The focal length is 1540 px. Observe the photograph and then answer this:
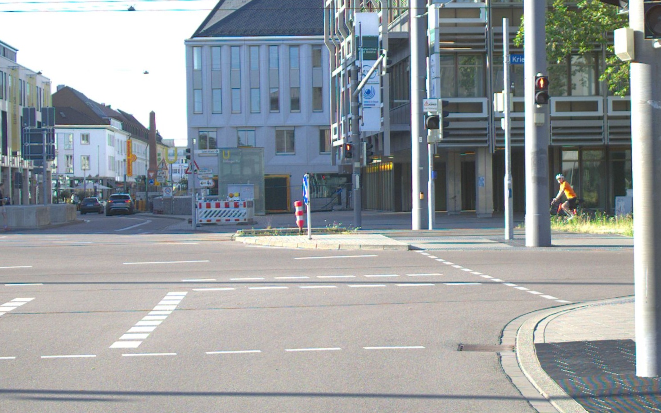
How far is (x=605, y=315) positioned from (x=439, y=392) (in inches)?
241

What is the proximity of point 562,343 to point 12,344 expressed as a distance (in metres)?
4.97

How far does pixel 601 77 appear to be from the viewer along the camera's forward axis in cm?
6746

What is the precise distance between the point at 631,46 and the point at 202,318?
47.6 meters

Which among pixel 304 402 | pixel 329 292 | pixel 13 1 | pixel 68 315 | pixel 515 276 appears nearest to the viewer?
pixel 304 402

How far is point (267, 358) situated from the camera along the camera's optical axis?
12945 mm

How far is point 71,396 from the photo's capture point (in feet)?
35.0

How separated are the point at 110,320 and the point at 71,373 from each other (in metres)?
4.51

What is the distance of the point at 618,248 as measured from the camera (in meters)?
28.5

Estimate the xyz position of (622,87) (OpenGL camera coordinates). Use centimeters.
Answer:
(1383, 561, -7288)

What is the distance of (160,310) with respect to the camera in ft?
58.3

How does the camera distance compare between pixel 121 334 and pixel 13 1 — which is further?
pixel 13 1

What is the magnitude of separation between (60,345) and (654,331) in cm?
558

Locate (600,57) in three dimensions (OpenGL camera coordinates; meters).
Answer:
(11.87, 6.50, -67.49)

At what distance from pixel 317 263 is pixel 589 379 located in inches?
560

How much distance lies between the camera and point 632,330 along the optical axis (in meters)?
14.7

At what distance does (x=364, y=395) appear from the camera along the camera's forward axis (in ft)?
35.5

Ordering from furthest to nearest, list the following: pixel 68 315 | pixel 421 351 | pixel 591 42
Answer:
pixel 591 42 > pixel 68 315 > pixel 421 351

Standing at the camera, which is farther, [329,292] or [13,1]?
[13,1]

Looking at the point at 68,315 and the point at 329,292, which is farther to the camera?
the point at 329,292

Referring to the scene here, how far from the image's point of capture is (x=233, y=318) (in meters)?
16.5

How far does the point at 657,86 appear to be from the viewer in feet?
223

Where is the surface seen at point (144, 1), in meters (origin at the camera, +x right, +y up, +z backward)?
(-4.44, 4.87, -36.87)
